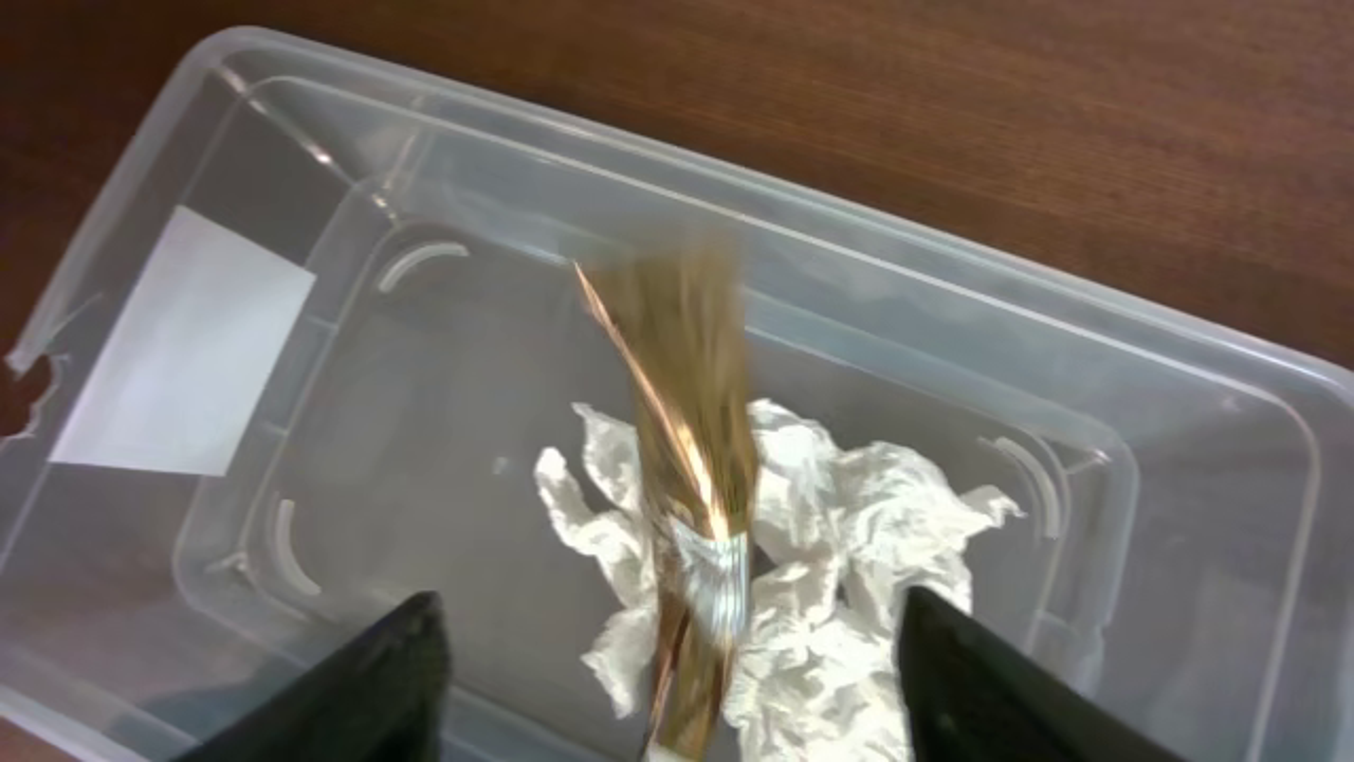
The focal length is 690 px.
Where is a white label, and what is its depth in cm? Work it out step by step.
Pixel: (185, 363)
Edge pixels: (134, 469), (247, 242)
Size in pixels = √((247 − 134)² + (469 − 242)²) = 254 px
Actual size ≈ 8.1 cm
Distance = focal length × actual size / size in pixels = 690 × 8.1 / 254 = 22.0 cm
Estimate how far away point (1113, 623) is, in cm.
23.1
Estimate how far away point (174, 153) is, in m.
0.20
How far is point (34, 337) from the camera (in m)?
0.18
